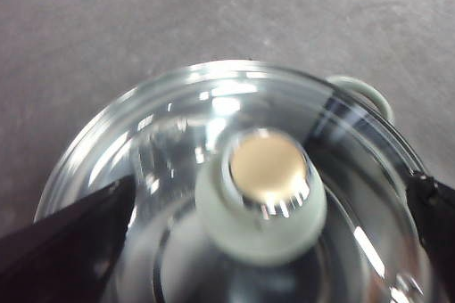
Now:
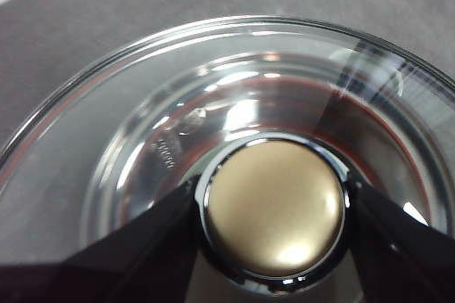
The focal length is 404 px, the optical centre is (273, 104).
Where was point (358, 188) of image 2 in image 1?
on the gripper
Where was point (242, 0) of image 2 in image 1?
[230, 25]
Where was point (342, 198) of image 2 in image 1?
moved
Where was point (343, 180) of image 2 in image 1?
moved
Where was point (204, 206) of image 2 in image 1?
moved
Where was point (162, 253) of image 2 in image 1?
on the gripper
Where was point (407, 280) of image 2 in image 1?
on the gripper
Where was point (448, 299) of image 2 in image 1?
on the gripper
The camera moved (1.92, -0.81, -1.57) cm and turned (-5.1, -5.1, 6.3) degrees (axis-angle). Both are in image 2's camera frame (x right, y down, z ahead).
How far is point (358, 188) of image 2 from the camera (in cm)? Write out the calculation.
Match in image 1: it moves with the camera, so can't triangulate
Depth by eye ≈ 11.8 cm
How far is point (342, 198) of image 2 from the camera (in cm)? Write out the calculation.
Match in image 1: it moved, so can't triangulate
Depth by eye ≈ 10.9 cm
